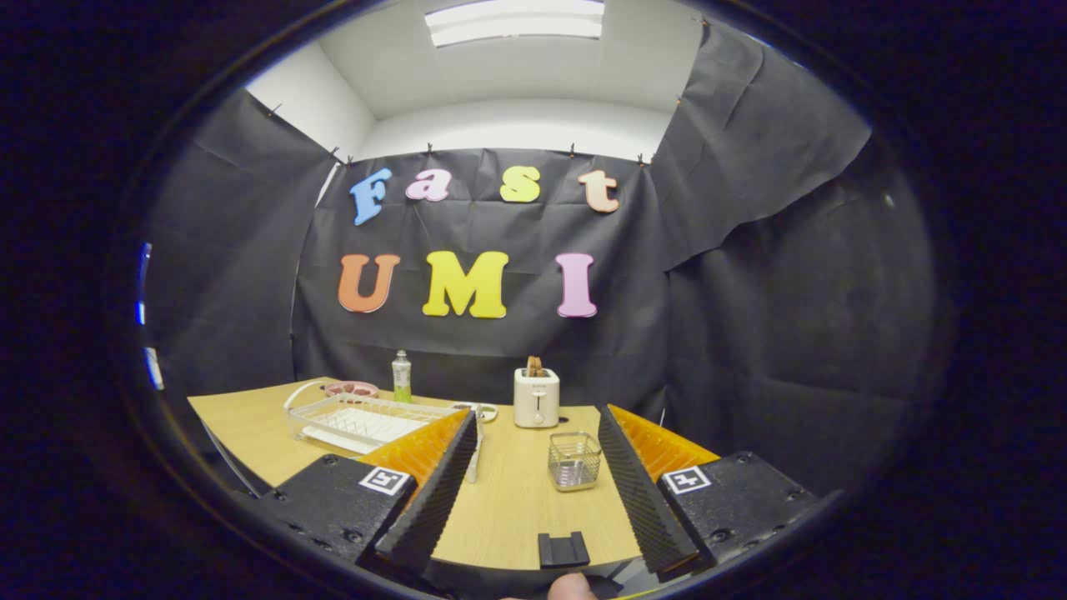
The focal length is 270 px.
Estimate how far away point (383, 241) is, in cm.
105.0
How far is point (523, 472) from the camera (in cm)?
40.6
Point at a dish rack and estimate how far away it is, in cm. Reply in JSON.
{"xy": [358, 419], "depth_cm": 49.7}
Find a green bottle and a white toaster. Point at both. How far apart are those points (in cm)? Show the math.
Green bottle: at (402, 377), depth: about 74.2 cm
White toaster: at (536, 398), depth: about 68.1 cm
Difference in the image plane: about 42.7 cm
Depth difference = 74.2 - 68.1 = 6.1 cm
Straight-line distance = sqrt(difference in the image plane^2 + depth difference^2) = sqrt(42.7^2 + 6.1^2) = 43.1 cm
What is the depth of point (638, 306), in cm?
112.8
